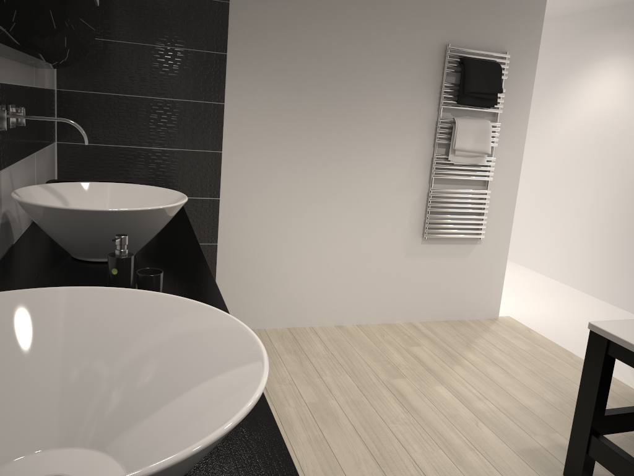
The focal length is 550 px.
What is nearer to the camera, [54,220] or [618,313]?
[54,220]

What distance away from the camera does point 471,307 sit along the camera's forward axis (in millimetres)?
4032

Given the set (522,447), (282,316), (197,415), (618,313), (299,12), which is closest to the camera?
(197,415)

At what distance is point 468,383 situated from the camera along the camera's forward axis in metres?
3.03

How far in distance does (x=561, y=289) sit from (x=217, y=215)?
3.41 meters

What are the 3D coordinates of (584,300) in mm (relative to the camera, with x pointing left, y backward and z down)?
(-2322, -4770, 703)

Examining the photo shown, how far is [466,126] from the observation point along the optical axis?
3615mm

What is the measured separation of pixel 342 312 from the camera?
12.2 ft

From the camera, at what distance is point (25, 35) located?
133 cm

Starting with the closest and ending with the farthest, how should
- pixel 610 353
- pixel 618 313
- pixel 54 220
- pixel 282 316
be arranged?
pixel 54 220 < pixel 610 353 < pixel 282 316 < pixel 618 313

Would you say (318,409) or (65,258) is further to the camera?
(318,409)

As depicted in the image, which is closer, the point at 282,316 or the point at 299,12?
the point at 299,12

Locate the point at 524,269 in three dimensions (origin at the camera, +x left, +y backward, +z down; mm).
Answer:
(-2148, -5692, 511)

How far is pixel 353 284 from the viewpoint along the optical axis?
370cm

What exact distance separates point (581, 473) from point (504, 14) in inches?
109

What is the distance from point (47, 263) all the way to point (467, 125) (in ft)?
8.95

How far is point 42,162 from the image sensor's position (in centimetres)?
255

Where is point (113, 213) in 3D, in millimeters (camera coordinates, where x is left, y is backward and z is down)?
(611, -1647, -19)

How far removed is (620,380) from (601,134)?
96.5 inches

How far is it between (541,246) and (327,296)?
2.92m

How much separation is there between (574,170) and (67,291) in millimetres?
5114

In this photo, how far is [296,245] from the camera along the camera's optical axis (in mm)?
3512

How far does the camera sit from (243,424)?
960 mm
